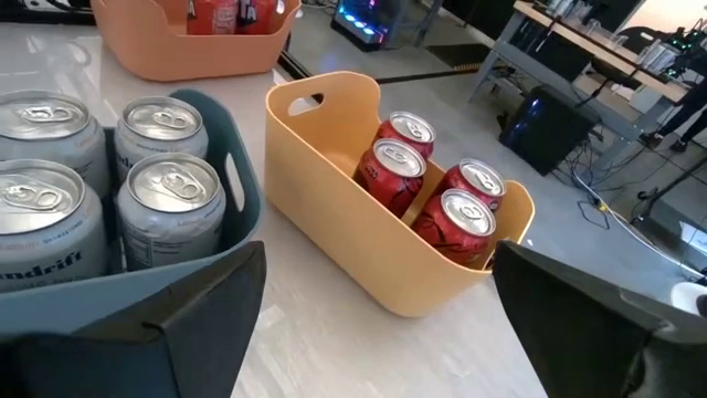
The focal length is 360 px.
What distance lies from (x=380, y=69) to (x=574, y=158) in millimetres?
1826

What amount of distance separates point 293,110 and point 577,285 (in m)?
0.401

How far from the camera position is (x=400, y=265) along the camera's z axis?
0.316 meters

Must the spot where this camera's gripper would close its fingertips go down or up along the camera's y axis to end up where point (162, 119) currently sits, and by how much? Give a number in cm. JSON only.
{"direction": "up", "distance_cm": 7.6}

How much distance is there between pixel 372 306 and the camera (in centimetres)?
36.8

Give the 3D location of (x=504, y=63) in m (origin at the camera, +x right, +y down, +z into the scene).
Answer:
(1.453, -1.285, 3.423)

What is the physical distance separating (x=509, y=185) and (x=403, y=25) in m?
3.894

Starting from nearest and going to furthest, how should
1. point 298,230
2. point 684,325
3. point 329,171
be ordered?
point 684,325
point 329,171
point 298,230

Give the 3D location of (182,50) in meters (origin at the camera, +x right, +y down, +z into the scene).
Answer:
(-0.220, -0.190, 0.461)

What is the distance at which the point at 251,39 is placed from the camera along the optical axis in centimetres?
52.4

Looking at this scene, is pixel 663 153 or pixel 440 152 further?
pixel 663 153

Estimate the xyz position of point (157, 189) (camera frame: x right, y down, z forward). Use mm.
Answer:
(-119, -5, 217)

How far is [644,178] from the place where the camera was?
3443 millimetres

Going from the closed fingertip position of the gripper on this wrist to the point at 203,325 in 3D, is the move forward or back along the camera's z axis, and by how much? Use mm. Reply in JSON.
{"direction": "back", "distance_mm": 40}

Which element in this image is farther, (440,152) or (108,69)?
(440,152)

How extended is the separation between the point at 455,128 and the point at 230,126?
271.3 centimetres

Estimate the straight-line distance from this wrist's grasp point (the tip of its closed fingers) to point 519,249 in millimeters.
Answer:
38

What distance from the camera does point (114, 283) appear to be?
172mm

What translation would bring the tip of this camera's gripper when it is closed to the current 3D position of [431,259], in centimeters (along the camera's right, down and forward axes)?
(5.2, 3.1, 17.7)

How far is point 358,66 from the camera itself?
296.7 cm

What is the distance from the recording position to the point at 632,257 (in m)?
2.424

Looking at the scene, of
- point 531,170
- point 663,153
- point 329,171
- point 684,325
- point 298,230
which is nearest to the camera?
point 684,325

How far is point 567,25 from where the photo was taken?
8.932ft

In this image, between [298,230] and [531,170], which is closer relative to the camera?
[298,230]

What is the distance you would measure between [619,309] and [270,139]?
32.3 cm

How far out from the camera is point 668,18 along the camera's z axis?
3.384 metres

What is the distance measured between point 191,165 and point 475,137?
2857 millimetres
